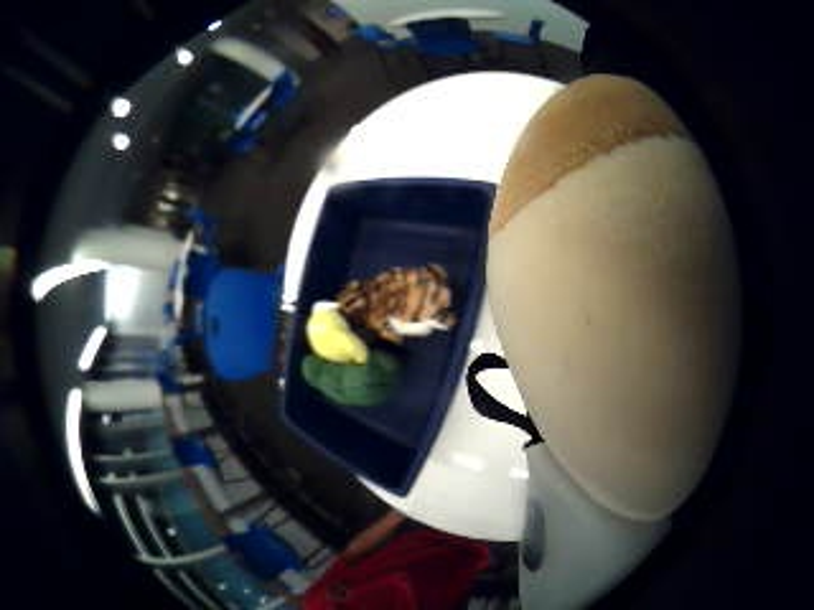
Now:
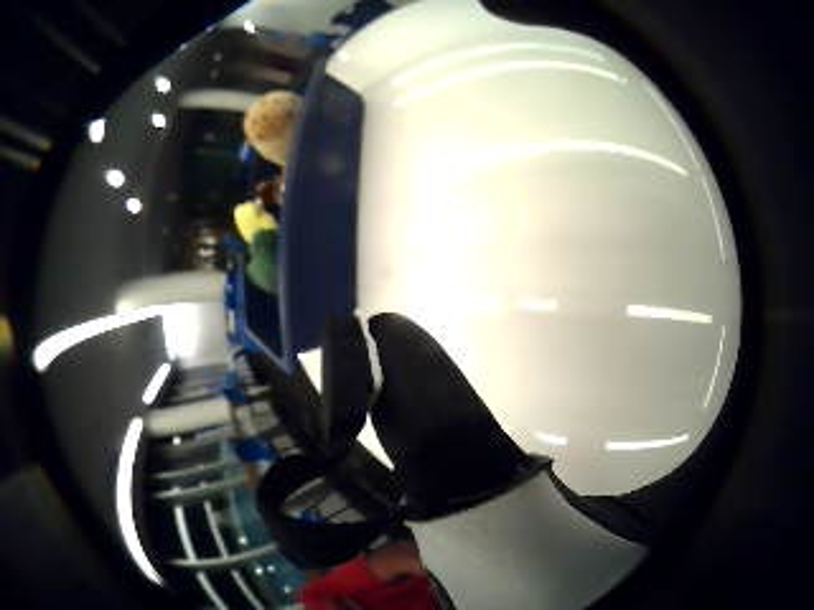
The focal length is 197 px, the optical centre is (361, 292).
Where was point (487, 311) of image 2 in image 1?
[502, 449]
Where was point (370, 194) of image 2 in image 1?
hidden
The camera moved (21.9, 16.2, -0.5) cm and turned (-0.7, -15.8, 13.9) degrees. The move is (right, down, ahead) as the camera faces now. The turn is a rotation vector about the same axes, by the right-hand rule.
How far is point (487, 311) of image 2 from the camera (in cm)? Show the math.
Same point in image 1: (502, 449)
Lens distortion: too large to triangulate
Depth by eye ≈ 14.0 cm
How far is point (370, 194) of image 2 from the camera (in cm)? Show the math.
Same point in image 1: hidden, so can't triangulate
Depth by eye ≈ 21.7 cm
